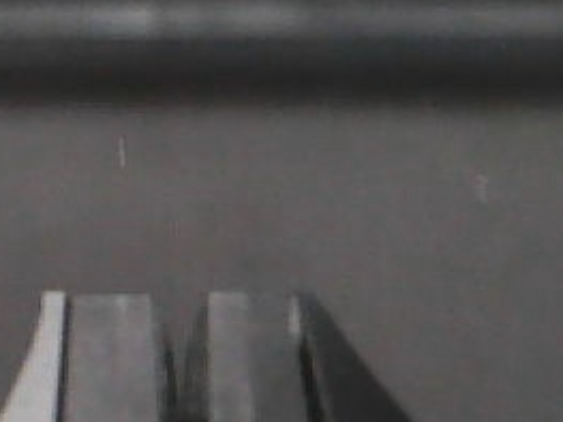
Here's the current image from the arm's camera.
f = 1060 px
what is distance of the spot at (467, 412) to the camera
A rough figure will do.
Answer: The camera is 26 inches from the spot at (467, 412).
what is distance of the spot at (5, 114) to the camera
A rough figure will do.
Answer: The camera is 38 inches from the spot at (5, 114).
what is distance of the spot at (157, 125) to the camera
A rough figure will do.
Answer: The camera is 38 inches from the spot at (157, 125).
what is distance of the spot at (435, 48) to the camera
A rough figure will do.
Answer: The camera is 39 inches from the spot at (435, 48).
what is distance of the spot at (414, 198) to the camera
A rough figure will do.
Answer: The camera is 34 inches from the spot at (414, 198).
what is distance of the spot at (358, 219) to the camera
A rough figure will do.
Answer: The camera is 33 inches from the spot at (358, 219).
